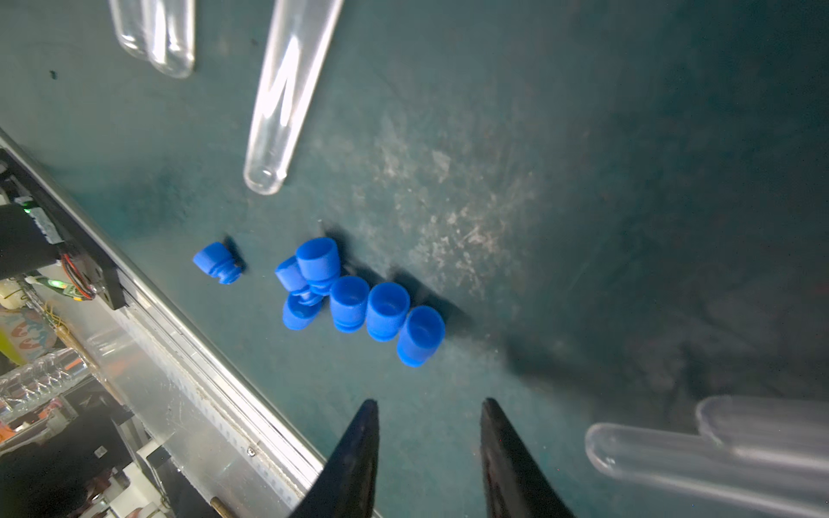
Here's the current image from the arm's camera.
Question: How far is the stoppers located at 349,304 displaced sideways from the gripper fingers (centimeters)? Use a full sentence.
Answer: Measured left/right from the fingertips, the stoppers located at 349,304 sits 3.0 cm left.

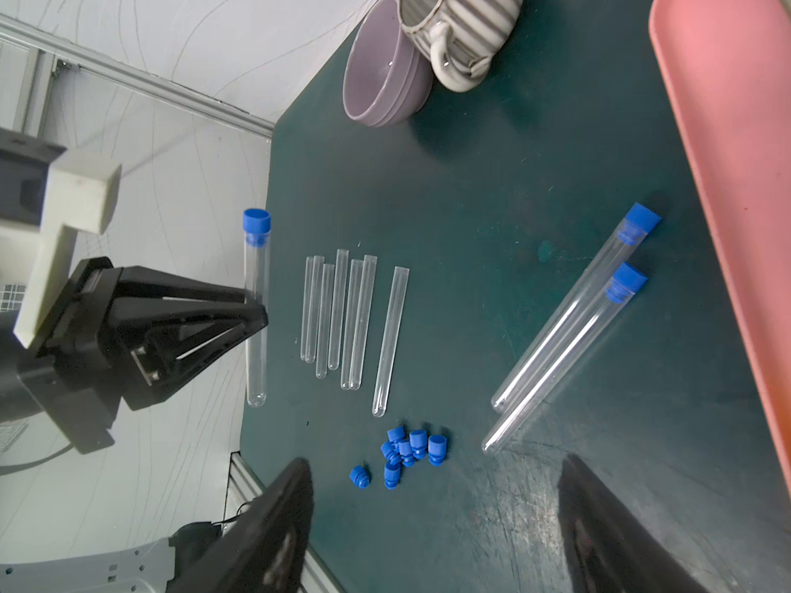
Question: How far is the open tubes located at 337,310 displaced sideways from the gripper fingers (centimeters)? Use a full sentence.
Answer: Measured left/right from the fingertips, the open tubes located at 337,310 sits 12.9 cm left.

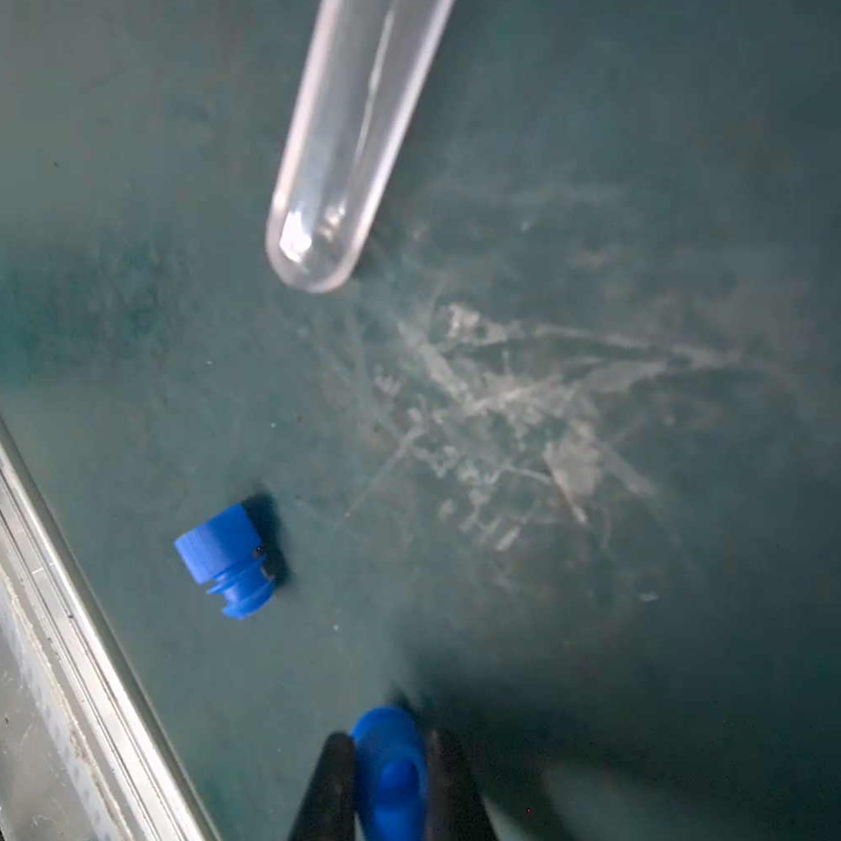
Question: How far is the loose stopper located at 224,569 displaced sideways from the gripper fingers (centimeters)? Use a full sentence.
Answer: Measured left/right from the fingertips, the loose stopper located at 224,569 sits 3.2 cm left.

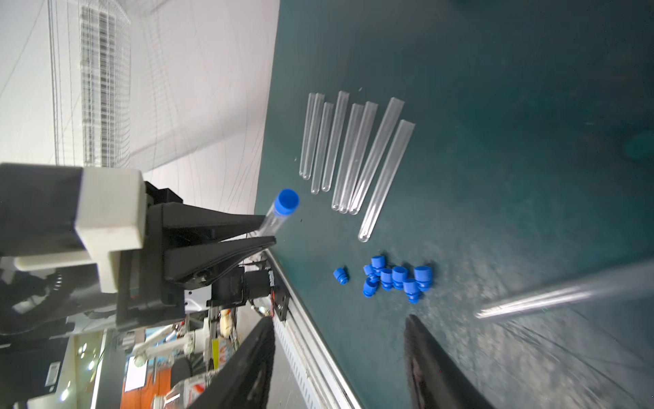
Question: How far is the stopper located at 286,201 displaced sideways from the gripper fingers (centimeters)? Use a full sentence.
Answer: Measured left/right from the fingertips, the stopper located at 286,201 sits 3.3 cm left.

